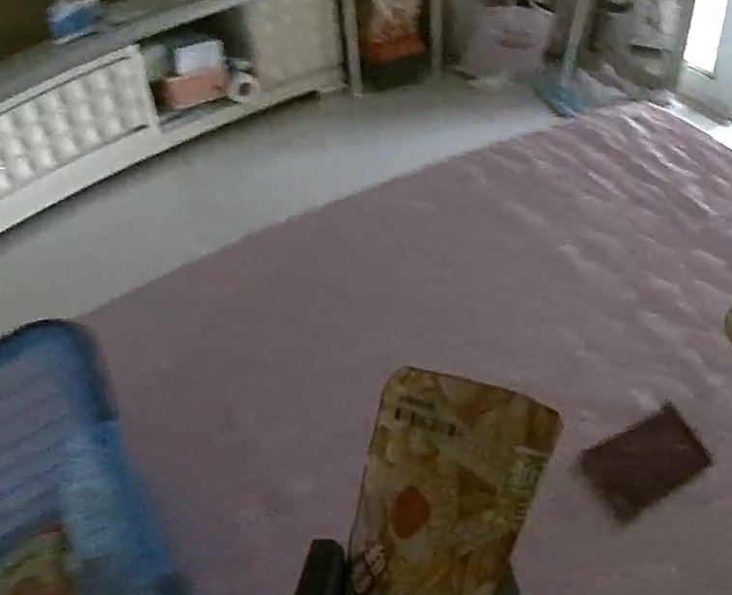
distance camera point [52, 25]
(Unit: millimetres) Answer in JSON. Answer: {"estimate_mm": 1278}
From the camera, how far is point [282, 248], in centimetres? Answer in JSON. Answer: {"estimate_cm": 50.5}
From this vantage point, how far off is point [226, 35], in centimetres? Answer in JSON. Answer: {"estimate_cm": 155.1}
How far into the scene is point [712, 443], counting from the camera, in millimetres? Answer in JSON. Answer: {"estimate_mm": 328}
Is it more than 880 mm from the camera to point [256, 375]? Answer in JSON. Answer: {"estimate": false}
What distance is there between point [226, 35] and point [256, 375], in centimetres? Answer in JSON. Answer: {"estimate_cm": 144.3}
